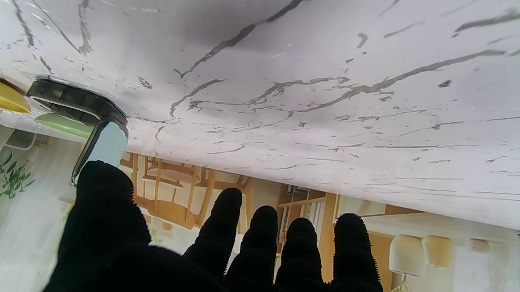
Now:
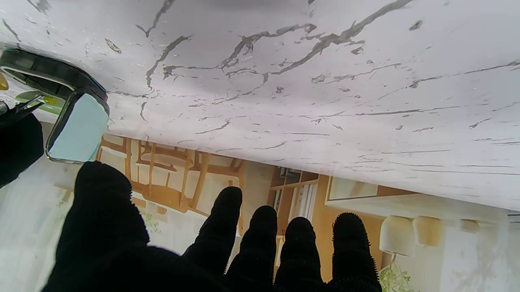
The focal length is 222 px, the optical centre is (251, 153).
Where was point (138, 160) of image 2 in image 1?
[144, 175]
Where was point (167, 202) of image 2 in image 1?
[172, 218]
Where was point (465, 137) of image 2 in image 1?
[481, 169]
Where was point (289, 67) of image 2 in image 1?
[315, 107]
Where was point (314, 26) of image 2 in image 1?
[347, 79]
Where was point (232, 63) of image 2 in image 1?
[260, 101]
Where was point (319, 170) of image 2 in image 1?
[327, 189]
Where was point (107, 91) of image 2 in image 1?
[127, 116]
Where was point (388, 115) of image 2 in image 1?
[407, 149]
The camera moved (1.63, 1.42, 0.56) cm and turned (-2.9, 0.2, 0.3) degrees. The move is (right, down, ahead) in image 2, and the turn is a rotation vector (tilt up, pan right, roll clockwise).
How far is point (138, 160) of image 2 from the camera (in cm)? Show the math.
Match in image 1: (144, 175)
Lens distortion: small
Without the rotation = (144, 175) rotated by (2.9, -0.2, -0.3) degrees = (144, 164)
Disparity in x = 144 - 138 = 6 px, too small to triangulate
Estimated depth ≈ 70.3 cm
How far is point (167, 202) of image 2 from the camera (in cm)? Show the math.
Match in image 1: (172, 218)
Lens distortion: small
Without the rotation = (172, 218) rotated by (2.9, -0.2, -0.3) degrees = (173, 206)
Disparity in x = 173 - 167 = 6 px, too small to triangulate
Estimated depth ≈ 66.0 cm
